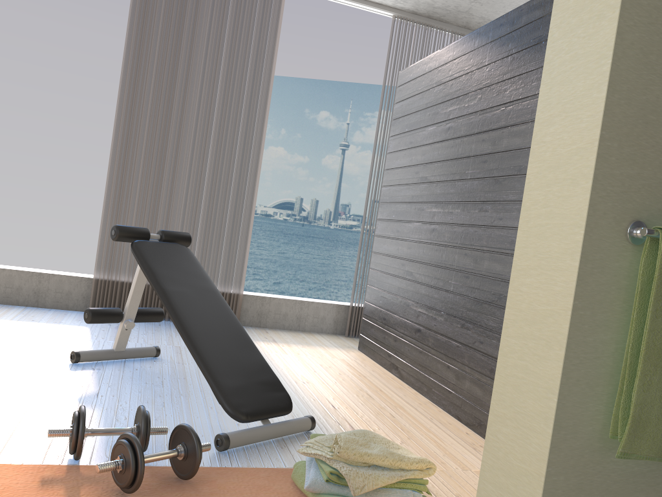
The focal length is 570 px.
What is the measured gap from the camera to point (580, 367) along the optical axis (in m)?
1.06

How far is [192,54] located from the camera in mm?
4365

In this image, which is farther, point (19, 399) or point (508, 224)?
point (508, 224)

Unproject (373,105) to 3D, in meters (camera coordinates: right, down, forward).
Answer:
(2.54, -8.45, 33.84)

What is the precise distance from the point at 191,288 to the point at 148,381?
0.54 m

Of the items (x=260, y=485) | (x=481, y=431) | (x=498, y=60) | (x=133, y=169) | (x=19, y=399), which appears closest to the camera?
(x=260, y=485)

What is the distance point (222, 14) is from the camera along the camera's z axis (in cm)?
438

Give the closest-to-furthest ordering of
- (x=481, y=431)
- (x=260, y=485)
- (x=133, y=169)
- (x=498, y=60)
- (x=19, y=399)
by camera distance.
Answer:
(x=260, y=485), (x=19, y=399), (x=481, y=431), (x=498, y=60), (x=133, y=169)

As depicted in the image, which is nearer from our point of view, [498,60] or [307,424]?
[307,424]

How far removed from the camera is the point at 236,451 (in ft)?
7.08

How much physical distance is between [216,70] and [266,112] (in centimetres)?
49

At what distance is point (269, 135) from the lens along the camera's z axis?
35223mm

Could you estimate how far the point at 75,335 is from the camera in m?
3.56

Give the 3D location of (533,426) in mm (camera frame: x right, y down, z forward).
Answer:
(391, 343, 1105)

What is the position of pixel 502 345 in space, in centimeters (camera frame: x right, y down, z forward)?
(37, 21, 123)

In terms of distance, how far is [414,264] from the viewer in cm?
367

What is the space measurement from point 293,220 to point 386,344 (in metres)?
31.2

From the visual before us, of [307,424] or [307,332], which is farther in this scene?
[307,332]

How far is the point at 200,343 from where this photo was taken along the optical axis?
2444mm

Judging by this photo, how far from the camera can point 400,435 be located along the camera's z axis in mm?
2599

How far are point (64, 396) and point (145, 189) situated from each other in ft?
7.01

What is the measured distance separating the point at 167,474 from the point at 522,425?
125 cm

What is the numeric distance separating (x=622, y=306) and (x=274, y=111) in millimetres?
35349
